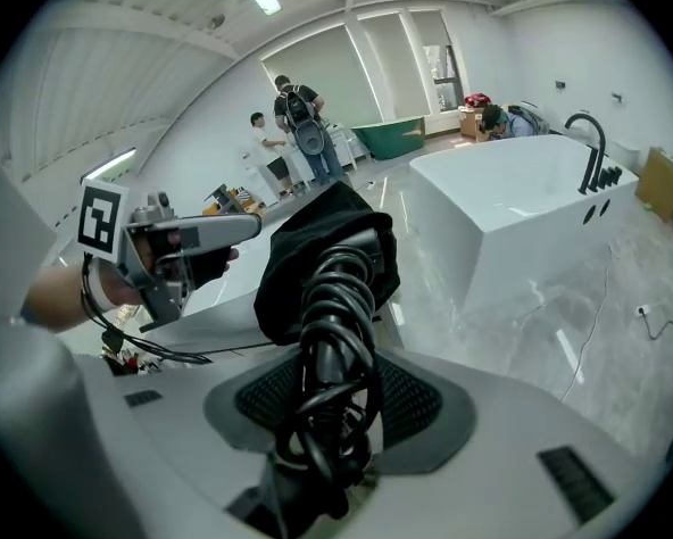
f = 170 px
Question: Depth-wise, the point at (397, 151) or the point at (490, 222): which comes first?
Answer: Looks like the point at (490, 222).

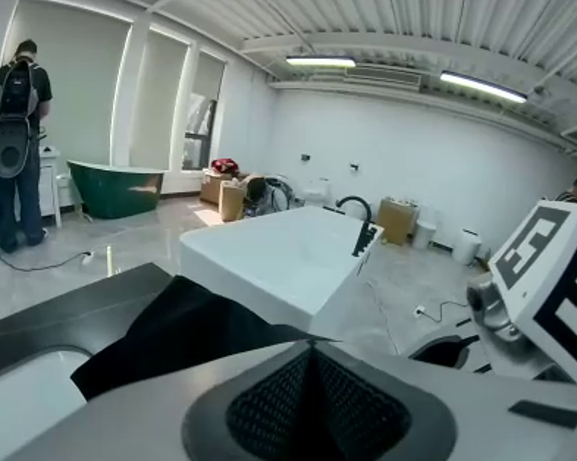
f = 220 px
Question: Depth-wise, the point at (266, 134) or the point at (220, 59): which comes first?
Answer: Looks like the point at (220, 59).

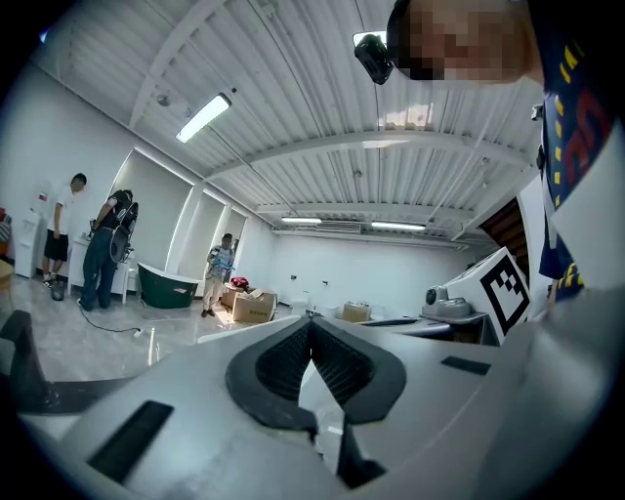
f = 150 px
Question: Depth-wise, the point at (197, 162) or the point at (280, 282): which comes first?
Answer: Looks like the point at (197, 162).

